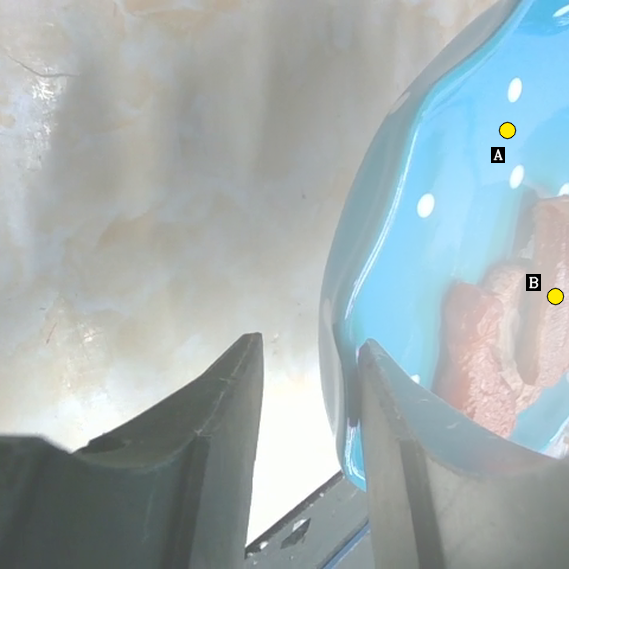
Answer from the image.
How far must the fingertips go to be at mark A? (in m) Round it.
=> 0.10 m
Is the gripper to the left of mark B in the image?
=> Yes
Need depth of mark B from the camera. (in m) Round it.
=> 0.18 m
